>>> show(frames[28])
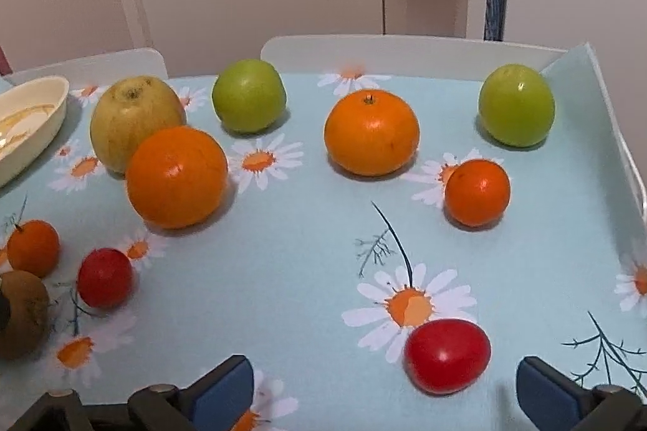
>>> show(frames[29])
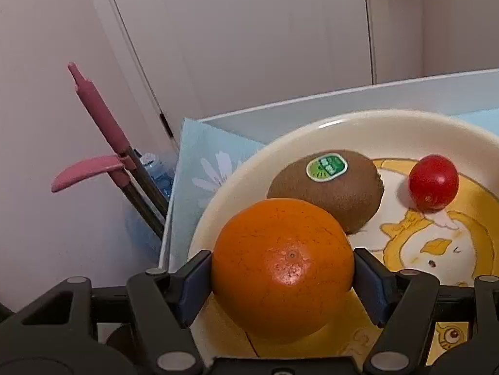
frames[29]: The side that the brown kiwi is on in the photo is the right.
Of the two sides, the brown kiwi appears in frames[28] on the left.
